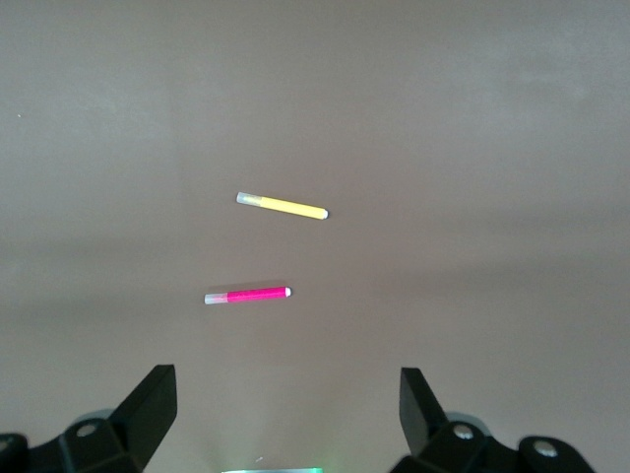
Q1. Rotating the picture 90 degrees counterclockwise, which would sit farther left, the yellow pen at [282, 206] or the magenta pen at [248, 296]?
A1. the yellow pen

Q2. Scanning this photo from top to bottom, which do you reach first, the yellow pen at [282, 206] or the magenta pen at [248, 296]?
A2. the yellow pen

